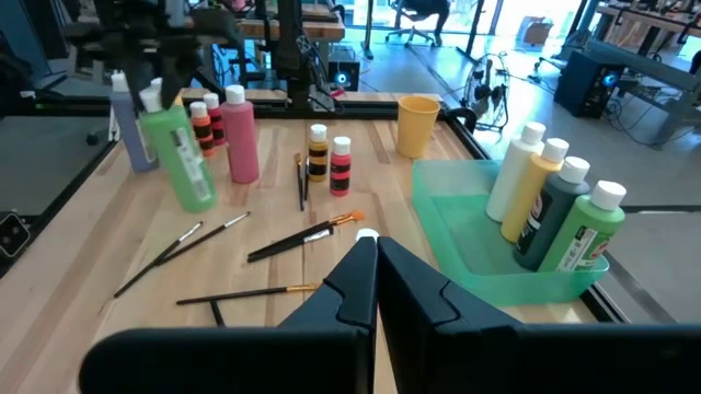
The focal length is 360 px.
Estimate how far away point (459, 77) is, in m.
3.678
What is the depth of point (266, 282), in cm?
44.7
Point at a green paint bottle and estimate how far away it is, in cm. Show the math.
Pixel: (186, 159)
Opposite edges: (148, 89), (208, 208)
Apparent size = √((208 - 148)² + (208 - 89)²) = 133 px
Real size ≈ 16.1 cm
Distance from the camera = focal length · real size / apparent size = 360 · 16.1 / 133 = 43.6 cm
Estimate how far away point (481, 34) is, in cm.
486.7
